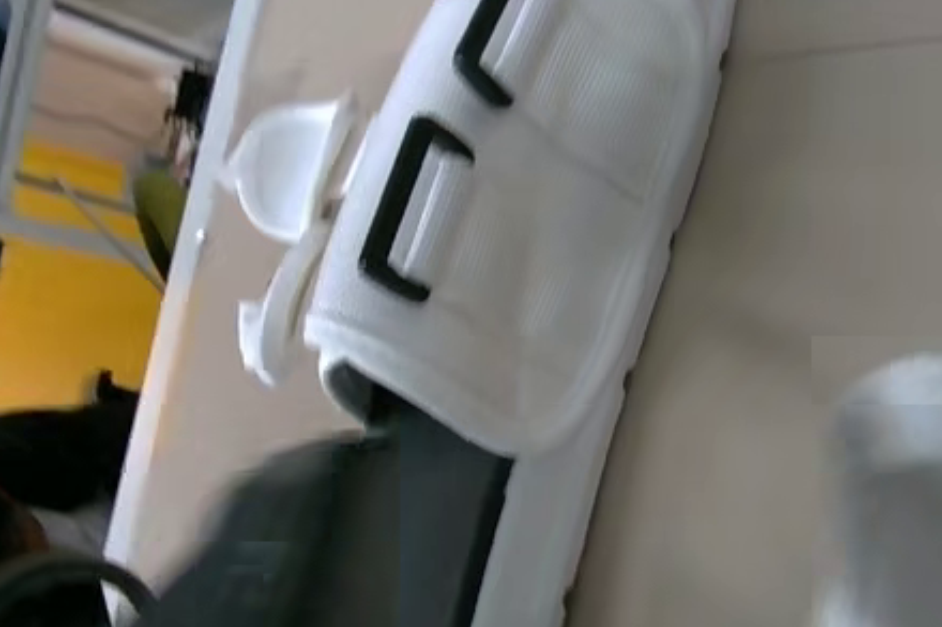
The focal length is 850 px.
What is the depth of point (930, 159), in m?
0.153
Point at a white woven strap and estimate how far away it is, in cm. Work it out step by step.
Position in the image: (506, 215)
Opposite edges: (371, 134), (662, 242)
Size in pixels = √((662 - 371)² + (242 - 134)²) = 310 px
Actual size ≈ 6.8 cm
Distance from the camera = focal length · actual size / size in pixels = 850 · 6.8 / 310 = 18.6 cm
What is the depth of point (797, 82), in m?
0.183
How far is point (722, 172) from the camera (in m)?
0.195
